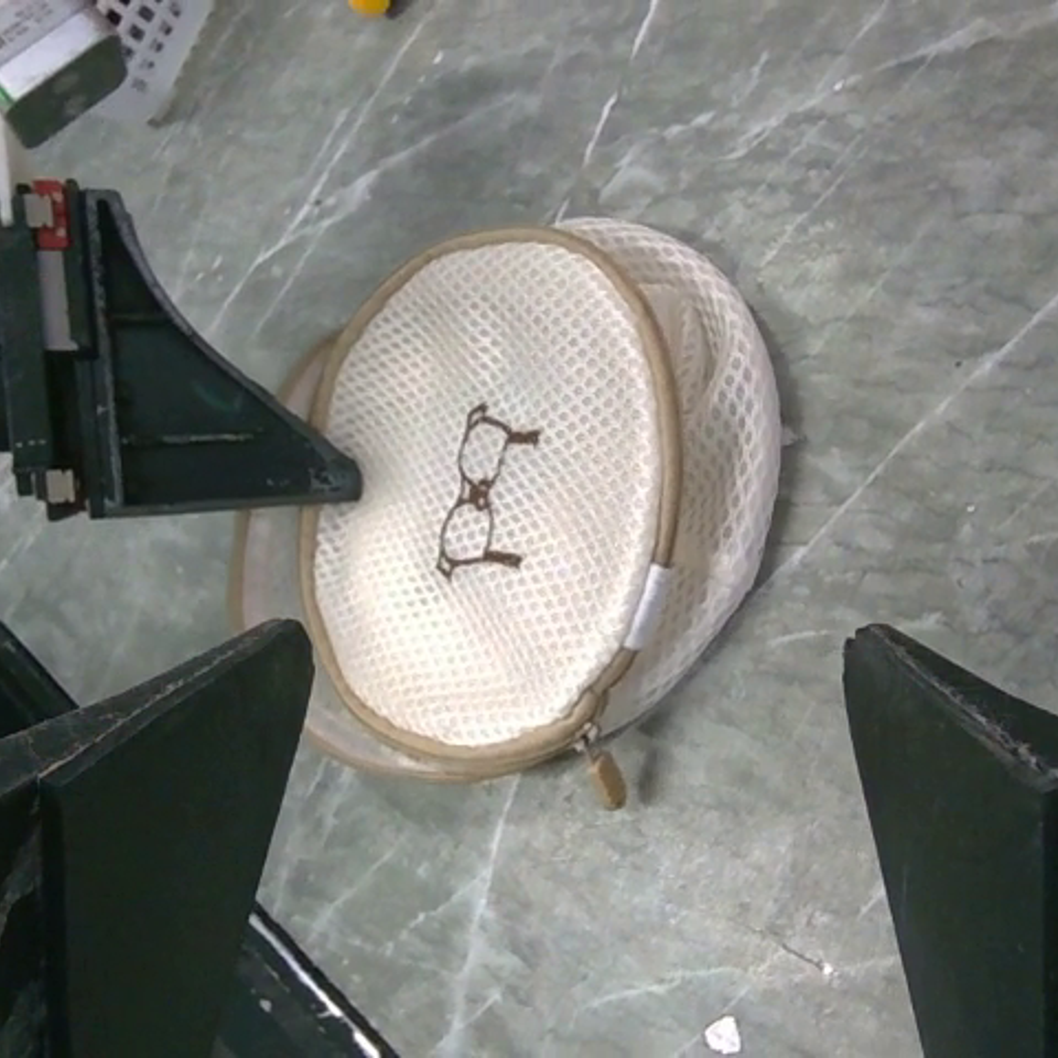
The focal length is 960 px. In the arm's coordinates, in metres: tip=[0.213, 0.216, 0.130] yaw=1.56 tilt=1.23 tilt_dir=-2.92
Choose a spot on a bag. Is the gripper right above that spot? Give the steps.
Bag: at (499, 527)
Where the gripper would land: (848, 708)
Gap right in the image ≈ -0.096 m
Gap up in the image ≈ 0.057 m
Image right, in the arm's axes = (cos(yaw), sin(yaw)) = (cos(1.56), sin(1.56)) = (0.011, 1.000)
Image up, in the arm's axes = (-sin(yaw), cos(yaw)) = (-1.000, 0.011)
Move = gap right * image right + gap up * image up = -0.096 * (0.011, 1.000) + 0.057 * (-1.000, 0.011) = (-0.058, -0.095) m
New position = tip + move = (0.213, 0.216) + (-0.058, -0.095) = (0.155, 0.121) m
Distance to move = sqrt((-0.058)^2 + (-0.095)^2) = 0.111 m
Lined up (within 0.02 m)? 0.111 >= 0.02, so no
